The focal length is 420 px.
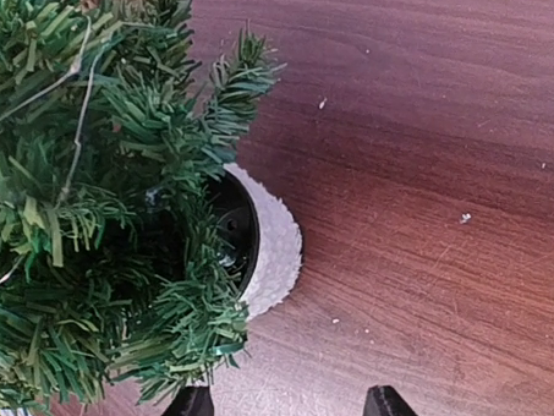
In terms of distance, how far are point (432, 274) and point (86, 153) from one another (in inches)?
7.94

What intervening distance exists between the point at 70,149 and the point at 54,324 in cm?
5.3

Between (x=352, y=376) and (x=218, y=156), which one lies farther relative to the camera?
(x=352, y=376)

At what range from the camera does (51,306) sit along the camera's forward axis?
0.367 ft

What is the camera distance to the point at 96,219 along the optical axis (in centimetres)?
10.7

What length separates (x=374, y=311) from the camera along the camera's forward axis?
0.247 meters

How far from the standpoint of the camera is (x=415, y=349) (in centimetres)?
23.0

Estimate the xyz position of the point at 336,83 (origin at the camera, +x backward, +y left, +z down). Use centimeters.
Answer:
(-29.2, -4.4, -9.0)

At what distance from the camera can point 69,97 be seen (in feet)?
0.333

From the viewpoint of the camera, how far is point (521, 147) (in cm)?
22.2

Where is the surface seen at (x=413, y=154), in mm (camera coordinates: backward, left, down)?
(-255, -88, -34)

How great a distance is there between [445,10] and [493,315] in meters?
0.211

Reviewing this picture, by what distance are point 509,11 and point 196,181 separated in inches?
9.73

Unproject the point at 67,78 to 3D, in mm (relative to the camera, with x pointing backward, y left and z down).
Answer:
(-97, 56, -34)

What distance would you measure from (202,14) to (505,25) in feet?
0.928

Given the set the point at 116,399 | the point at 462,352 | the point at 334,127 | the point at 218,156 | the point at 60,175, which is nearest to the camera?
the point at 60,175

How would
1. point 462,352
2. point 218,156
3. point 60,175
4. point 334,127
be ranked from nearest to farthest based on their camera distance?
point 60,175 → point 218,156 → point 462,352 → point 334,127

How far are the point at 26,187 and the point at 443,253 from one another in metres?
0.219

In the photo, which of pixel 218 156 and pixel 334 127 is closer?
pixel 218 156

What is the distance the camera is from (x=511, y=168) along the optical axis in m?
0.223

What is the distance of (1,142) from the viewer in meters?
0.087

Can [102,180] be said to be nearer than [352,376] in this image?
Yes

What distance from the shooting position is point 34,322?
107 millimetres
